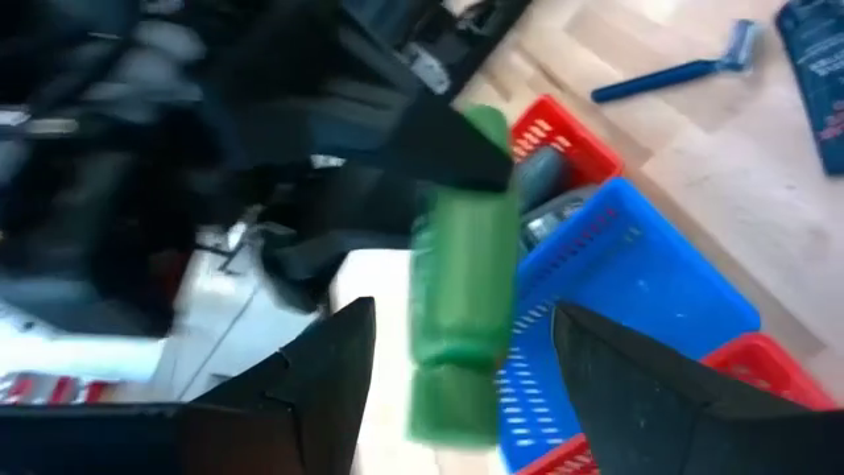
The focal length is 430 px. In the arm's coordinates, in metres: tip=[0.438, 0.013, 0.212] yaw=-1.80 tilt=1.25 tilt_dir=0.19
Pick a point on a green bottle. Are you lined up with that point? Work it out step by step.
Green bottle: at (467, 231)
Spot straight below the gripper: (465, 316)
Offset right in the image ≈ 0.013 m
Offset up in the image ≈ 0.013 m
Image right, in the arm's axes = (cos(yaw), sin(yaw)) = (cos(-1.80), sin(-1.80)) = (-0.227, -0.974)
Image up, in the arm's axes = (-sin(yaw), cos(yaw)) = (0.974, -0.227)
Move = offset right × image right + offset up × image up = 0.013 × (-0.227, -0.974) + 0.013 × (0.974, -0.227) = (0.010, -0.016) m
New position = tip + move = (0.438, 0.013) + (0.010, -0.016) = (0.448, -0.003) m
Distance to move = √(0.010² + (-0.016)²) = 0.019 m
Lined up (within 0.02 m)? 0.019 < 0.02, so yes
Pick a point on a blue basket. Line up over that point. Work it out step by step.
Blue basket: at (616, 264)
Spot straight below the gripper: (465, 316)
Offset right in the image ≈ -0.029 m, after correcting for the viewing angle (in raw pixels, the point is right of the landing spot)
Offset up in the image ≈ 0.116 m
Image right, in the arm's axes = (cos(yaw), sin(yaw)) = (cos(-1.80), sin(-1.80)) = (-0.227, -0.974)
Image up, in the arm's axes = (-sin(yaw), cos(yaw)) = (0.974, -0.227)
Move = offset right × image right + offset up × image up = -0.029 × (-0.227, -0.974) + 0.116 × (0.974, -0.227) = (0.120, 0.002) m
New position = tip + move = (0.438, 0.013) + (0.120, 0.002) = (0.558, 0.015) m
Distance to move = √(0.120² + 0.002²) = 0.120 m
Lined up already (within 0.02 m)? 0.120 ≥ 0.02, so no
